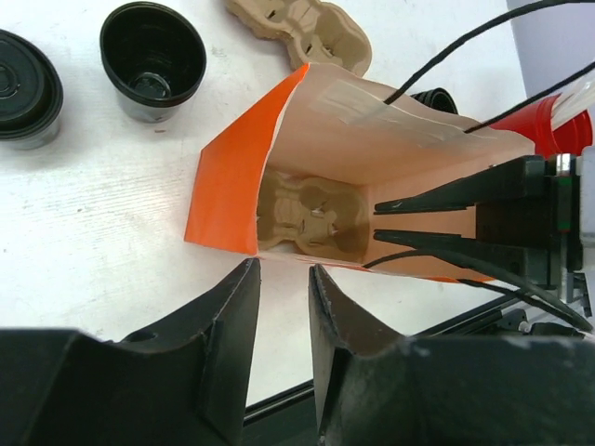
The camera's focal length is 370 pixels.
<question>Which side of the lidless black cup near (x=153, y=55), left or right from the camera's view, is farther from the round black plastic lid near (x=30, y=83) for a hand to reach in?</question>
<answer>right</answer>
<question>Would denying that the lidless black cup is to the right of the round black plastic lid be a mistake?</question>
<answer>yes</answer>
